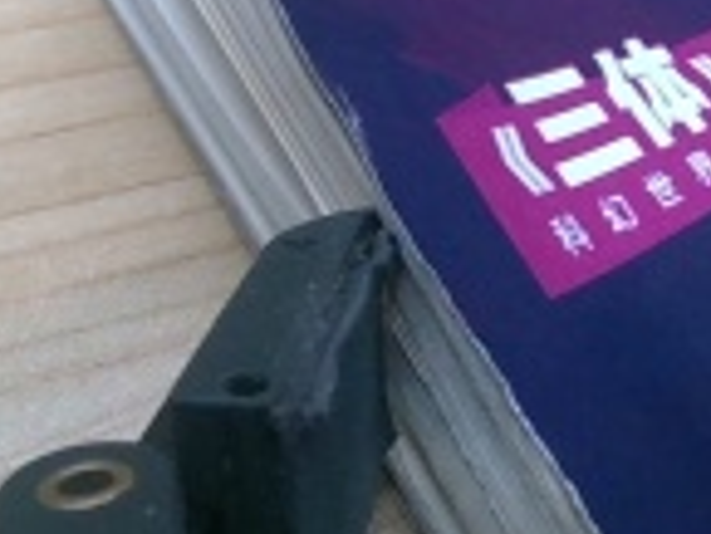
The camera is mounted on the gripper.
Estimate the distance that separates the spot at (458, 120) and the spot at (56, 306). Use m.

0.047 m

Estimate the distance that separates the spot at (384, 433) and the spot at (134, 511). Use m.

0.031 m

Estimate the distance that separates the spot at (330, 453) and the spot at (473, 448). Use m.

0.021 m

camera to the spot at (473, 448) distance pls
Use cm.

9.2 cm

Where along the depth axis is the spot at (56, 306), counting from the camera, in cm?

11.9 cm

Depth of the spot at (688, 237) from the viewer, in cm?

11.4 cm

